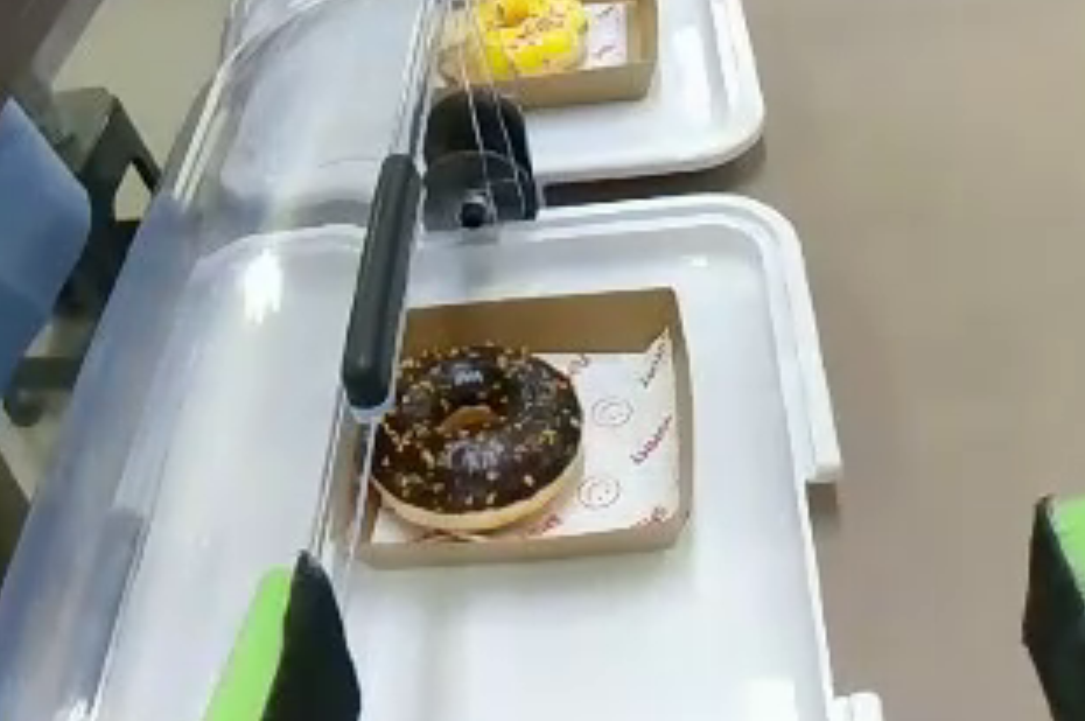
the chocolate donut @ [481, 425] camera depth - 0.52 meters
the chocolate donut @ [481, 425] measured width - 0.08 meters
